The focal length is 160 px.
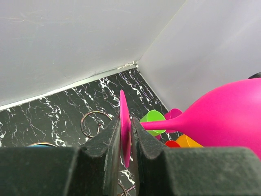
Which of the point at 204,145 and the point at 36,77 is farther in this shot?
the point at 36,77

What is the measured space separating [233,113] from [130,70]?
753 mm

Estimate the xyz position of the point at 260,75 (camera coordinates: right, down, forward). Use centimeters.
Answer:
(14.5, -2.6, 17.1)

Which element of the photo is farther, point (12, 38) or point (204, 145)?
point (12, 38)

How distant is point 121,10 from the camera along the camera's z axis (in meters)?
0.521

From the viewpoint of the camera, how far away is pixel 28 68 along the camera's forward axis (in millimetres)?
462

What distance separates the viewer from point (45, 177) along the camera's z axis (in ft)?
0.098

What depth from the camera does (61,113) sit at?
1.872ft

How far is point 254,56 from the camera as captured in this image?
0.576m

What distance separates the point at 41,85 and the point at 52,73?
0.061 meters

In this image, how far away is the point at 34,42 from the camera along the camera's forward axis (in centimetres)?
40.9

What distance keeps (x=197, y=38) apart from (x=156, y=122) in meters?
0.656

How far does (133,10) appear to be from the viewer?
1.838 feet

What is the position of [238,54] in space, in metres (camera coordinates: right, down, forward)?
(0.426, -0.173, 0.606)

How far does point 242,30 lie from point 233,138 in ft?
2.008

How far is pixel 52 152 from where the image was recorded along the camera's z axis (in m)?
0.033

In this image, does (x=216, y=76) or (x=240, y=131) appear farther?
(x=216, y=76)
